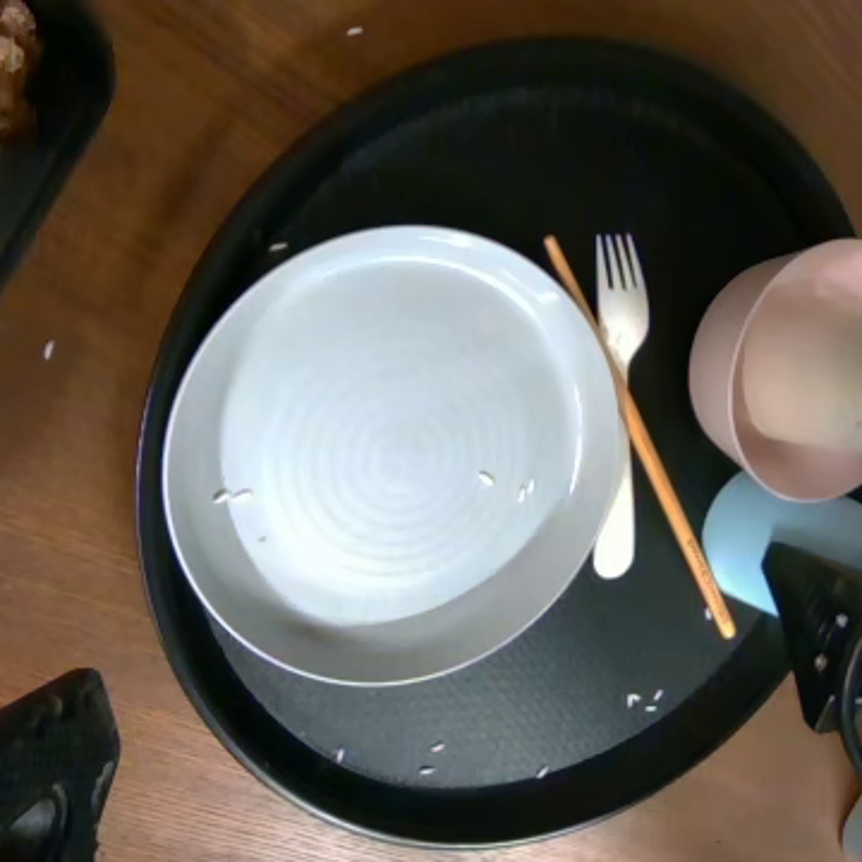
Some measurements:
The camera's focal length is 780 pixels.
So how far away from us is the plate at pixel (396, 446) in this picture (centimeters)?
32.4 centimeters
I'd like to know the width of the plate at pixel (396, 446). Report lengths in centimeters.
18.7 centimeters
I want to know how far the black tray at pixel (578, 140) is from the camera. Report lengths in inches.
12.8 inches
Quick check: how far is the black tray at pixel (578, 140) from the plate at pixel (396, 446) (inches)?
5.9 inches
